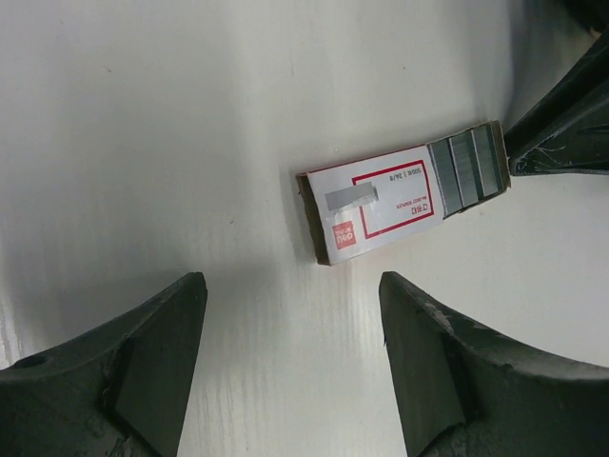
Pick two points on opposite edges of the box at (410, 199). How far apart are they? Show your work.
Actual span ≈ 3.8 cm
Endpoints: (397, 152), (419, 231)
Span in the image = √((419 − 397)² + (231 − 152)²) = 82 px
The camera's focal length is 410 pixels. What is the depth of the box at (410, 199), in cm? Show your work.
Distance = focal length × actual span ÷ span in the image = 410 × 3.8 ÷ 82 = 19.0 cm
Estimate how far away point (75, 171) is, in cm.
13.2
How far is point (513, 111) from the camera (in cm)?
24.0
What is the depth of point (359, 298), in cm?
18.7
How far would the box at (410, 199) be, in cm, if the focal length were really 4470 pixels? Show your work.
Distance = focal length × actual span ÷ span in the image = 4470 × 3.8 ÷ 82 = 207.1 cm
